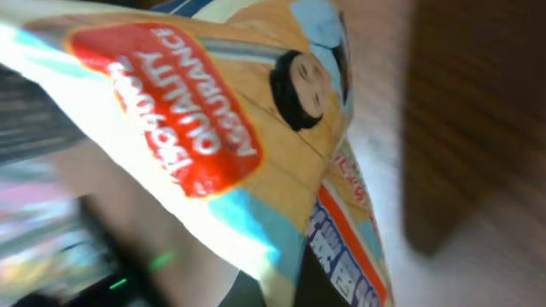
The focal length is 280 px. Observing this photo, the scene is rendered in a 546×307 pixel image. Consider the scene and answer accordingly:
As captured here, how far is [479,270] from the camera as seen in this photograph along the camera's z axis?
0.626 ft

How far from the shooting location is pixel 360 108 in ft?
0.699

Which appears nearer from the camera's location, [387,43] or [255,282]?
[255,282]

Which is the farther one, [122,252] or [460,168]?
[122,252]

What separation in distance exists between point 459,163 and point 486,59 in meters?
0.065

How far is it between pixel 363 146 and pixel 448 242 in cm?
8.9

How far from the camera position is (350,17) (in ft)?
0.670

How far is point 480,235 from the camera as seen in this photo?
0.611 feet

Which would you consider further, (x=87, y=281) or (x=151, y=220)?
(x=87, y=281)

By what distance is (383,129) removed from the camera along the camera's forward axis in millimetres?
207

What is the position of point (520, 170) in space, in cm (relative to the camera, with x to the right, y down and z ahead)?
(14.8, 1.0, 16.9)

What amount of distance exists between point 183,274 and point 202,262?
51mm

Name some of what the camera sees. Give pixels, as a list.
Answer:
- packet [214, 144]

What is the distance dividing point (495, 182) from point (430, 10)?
11.6 centimetres

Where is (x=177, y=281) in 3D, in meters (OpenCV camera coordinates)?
(-0.134, 0.179, 0.397)

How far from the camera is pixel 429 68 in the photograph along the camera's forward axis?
7.24 inches

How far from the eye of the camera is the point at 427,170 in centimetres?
19.6

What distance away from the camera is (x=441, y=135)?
0.187 meters
